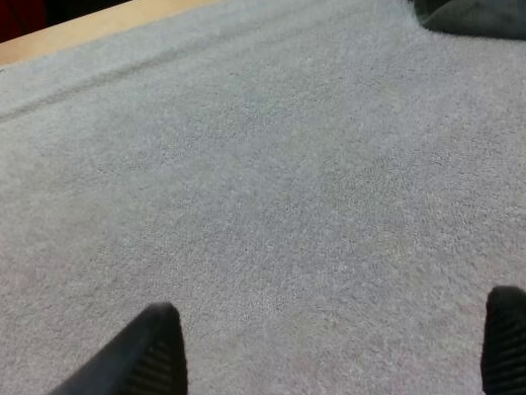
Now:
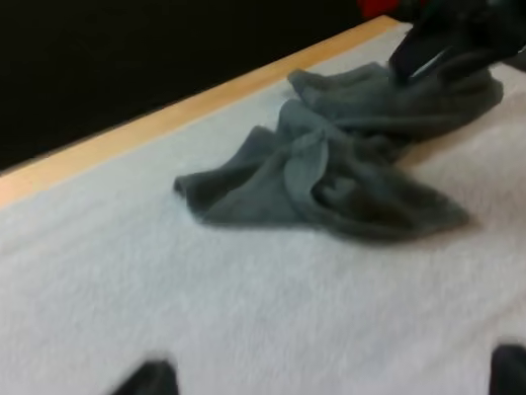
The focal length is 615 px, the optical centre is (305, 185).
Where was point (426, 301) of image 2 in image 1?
out of view
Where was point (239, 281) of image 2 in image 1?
[463, 89]
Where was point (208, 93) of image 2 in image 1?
out of view
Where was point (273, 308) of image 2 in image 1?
[502, 121]
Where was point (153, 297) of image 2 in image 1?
[363, 93]
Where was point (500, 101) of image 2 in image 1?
out of view
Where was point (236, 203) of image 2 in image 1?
[471, 10]
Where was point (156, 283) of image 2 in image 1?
[368, 80]
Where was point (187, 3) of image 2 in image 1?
out of view
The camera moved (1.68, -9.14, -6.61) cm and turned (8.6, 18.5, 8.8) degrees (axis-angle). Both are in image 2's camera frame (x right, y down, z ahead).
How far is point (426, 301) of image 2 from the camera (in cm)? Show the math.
Match in image 1: out of view, so can't triangulate
Estimated depth ≈ 51.8 cm
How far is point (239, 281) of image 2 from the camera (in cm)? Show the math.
Match in image 1: (463, 89)
Lens distortion: small
Without the rotation = (463, 89) rotated by (-8.6, -18.5, -8.8) degrees = (252, 177)
Parallax in y = 177 - 281 = -104 px
Pixels from centre = 177 - 185 = -8 px
Depth = (focal length × move down - pixels from centre × move ahead) / parallax = (615 × (-9.14) - (-8) × (-6.61)) / (-104) = (-5621.1 - 52.88) / (-104) = -5673.98 / (-104) = 54.6 cm
